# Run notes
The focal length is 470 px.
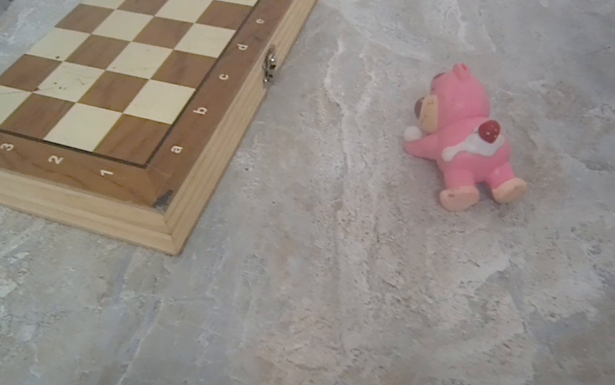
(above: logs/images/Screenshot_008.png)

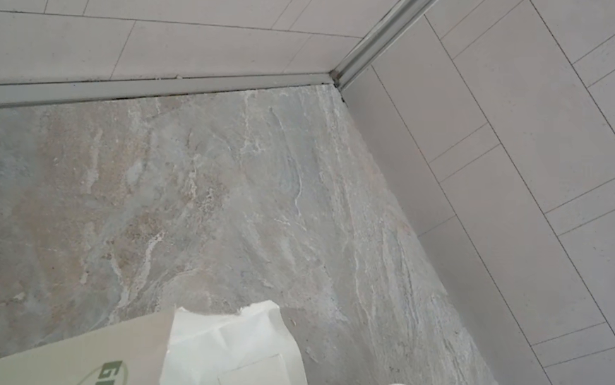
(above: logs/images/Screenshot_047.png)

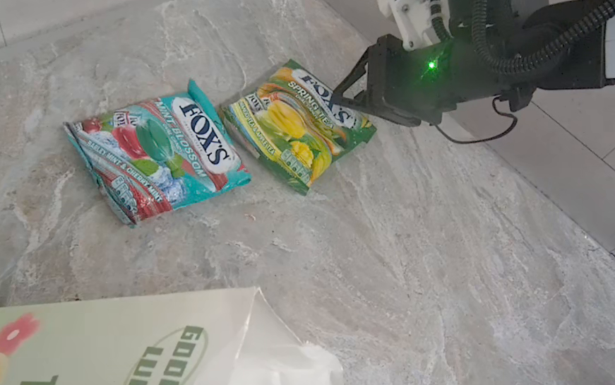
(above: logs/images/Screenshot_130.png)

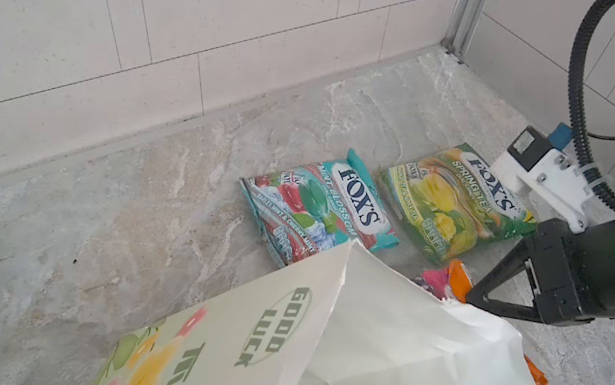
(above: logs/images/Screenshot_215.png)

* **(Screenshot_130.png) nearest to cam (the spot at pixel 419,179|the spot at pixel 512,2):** The spot at pixel 512,2
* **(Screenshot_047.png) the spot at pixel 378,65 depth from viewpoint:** 884 millimeters
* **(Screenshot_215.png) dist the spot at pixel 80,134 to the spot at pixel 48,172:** 64 millimeters
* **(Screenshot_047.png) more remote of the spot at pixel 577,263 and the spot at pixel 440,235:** The spot at pixel 440,235
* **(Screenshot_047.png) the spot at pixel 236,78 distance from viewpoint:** 703 millimeters
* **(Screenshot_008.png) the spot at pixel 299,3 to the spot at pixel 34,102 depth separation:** 77 millimeters
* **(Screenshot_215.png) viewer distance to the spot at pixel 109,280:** 459 millimeters
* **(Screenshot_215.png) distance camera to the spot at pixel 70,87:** 542 millimeters
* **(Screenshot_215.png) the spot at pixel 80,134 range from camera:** 584 millimeters
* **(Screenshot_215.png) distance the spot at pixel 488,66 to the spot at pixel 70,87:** 652 millimeters
